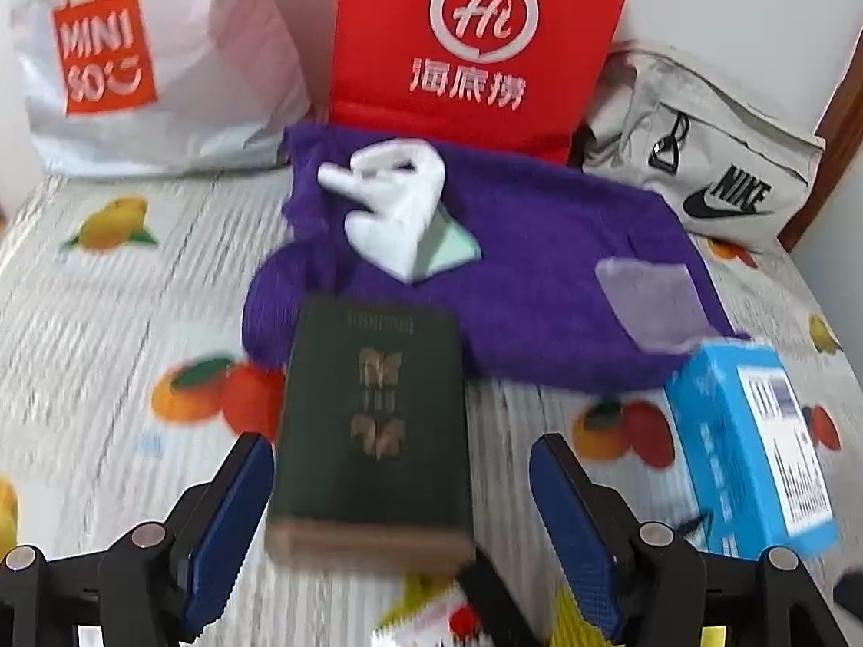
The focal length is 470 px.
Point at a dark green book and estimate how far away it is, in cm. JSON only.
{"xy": [372, 488], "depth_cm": 16.7}
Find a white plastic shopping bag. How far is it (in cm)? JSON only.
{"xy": [160, 58], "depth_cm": 24.4}
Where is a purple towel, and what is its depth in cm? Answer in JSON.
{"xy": [534, 315], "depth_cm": 31.8}
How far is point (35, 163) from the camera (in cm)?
47.3
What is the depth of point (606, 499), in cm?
8.0
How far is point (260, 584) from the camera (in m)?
0.187
